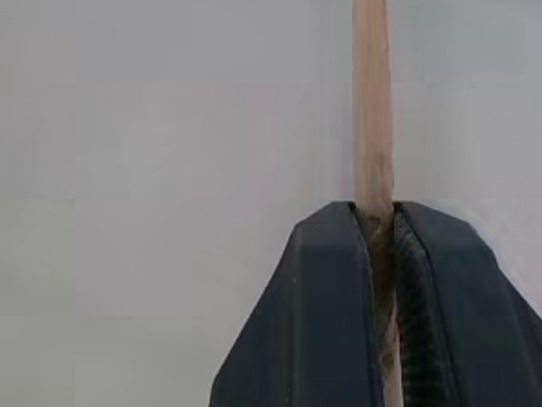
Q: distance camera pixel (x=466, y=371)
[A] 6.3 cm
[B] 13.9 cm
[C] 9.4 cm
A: [A] 6.3 cm
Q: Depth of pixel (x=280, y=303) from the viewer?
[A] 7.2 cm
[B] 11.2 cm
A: [A] 7.2 cm
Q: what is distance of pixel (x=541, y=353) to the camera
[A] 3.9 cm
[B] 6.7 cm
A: [B] 6.7 cm
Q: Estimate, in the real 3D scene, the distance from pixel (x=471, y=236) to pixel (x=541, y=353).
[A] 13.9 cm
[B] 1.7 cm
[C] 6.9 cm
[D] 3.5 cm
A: [B] 1.7 cm
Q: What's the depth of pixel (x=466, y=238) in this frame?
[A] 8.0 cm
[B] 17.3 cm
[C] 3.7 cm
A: [A] 8.0 cm
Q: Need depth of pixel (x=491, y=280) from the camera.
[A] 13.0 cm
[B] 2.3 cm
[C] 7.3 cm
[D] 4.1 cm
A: [C] 7.3 cm
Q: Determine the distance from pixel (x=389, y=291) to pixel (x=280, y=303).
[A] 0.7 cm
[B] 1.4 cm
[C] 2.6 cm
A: [C] 2.6 cm
